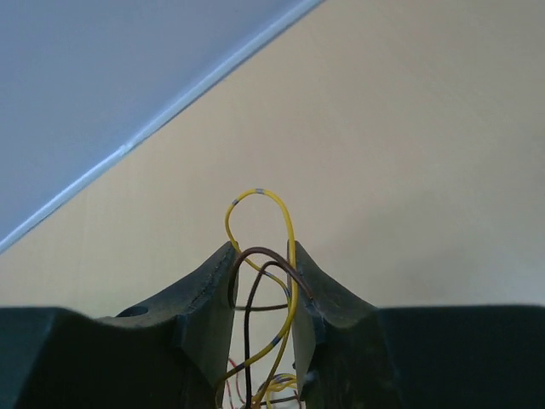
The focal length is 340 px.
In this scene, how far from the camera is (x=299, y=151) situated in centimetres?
30.0

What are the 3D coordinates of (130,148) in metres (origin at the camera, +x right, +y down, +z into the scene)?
(-0.206, -0.083, 0.480)

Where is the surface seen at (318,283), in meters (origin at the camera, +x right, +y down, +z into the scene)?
(0.012, 0.022, 0.095)

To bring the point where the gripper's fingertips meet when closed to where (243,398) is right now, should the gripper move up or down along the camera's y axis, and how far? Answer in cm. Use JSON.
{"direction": "down", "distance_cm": 11.8}

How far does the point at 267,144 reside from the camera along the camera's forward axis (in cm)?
32.5

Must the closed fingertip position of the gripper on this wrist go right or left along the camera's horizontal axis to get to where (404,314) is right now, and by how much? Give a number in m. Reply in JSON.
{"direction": "right", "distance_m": 0.018}

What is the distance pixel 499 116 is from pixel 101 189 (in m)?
0.461

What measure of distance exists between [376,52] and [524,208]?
18.2 centimetres

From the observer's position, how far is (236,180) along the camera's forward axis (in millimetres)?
328

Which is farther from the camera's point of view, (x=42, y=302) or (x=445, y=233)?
(x=42, y=302)

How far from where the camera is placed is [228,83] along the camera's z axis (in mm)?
403

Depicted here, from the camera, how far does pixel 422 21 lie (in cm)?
28.5

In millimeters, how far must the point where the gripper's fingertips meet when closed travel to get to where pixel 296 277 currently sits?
51

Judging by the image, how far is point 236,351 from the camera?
0.834 ft

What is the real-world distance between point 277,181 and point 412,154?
0.114 m

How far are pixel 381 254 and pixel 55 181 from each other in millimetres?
508

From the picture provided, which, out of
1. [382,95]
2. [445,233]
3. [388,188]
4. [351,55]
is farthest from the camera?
[351,55]

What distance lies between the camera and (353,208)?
24.9 cm

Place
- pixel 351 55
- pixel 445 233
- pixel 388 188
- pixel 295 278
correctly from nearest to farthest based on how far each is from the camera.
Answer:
pixel 295 278
pixel 445 233
pixel 388 188
pixel 351 55

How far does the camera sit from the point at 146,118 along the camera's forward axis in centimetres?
46.7

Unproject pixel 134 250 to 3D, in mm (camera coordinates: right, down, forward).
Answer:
(-155, 48, 372)

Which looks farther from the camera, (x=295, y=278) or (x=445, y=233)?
(x=445, y=233)

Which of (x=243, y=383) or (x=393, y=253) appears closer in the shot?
(x=393, y=253)

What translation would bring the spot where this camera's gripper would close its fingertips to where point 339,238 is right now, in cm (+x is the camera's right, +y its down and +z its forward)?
(5.3, 0.4, 9.7)

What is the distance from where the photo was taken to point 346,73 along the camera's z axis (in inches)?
12.13

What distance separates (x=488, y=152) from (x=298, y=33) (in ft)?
0.811

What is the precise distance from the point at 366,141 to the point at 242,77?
0.195 m
